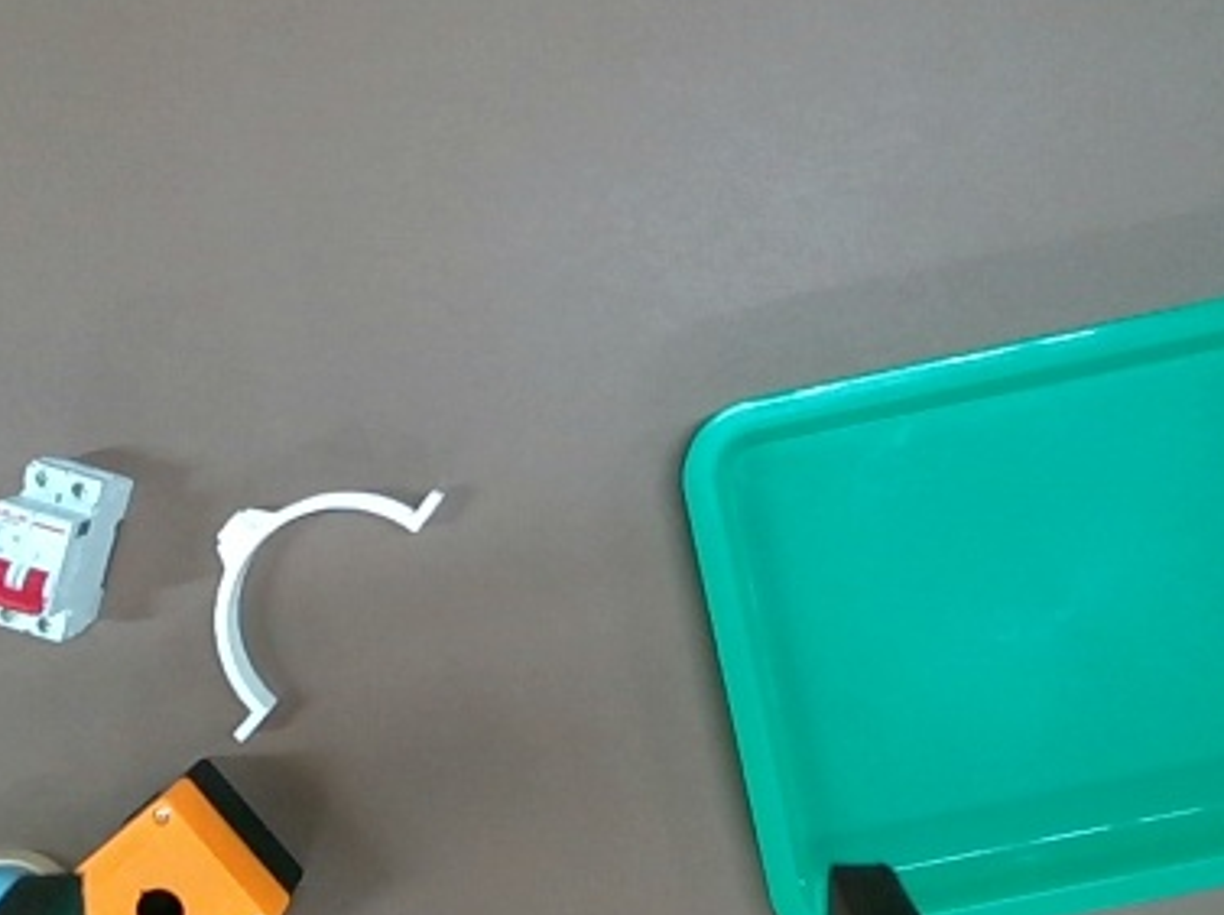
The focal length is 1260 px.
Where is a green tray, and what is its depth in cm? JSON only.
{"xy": [1089, 614], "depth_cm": 59.6}
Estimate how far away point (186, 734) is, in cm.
62.3
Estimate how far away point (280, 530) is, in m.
0.61
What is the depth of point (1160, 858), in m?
0.58
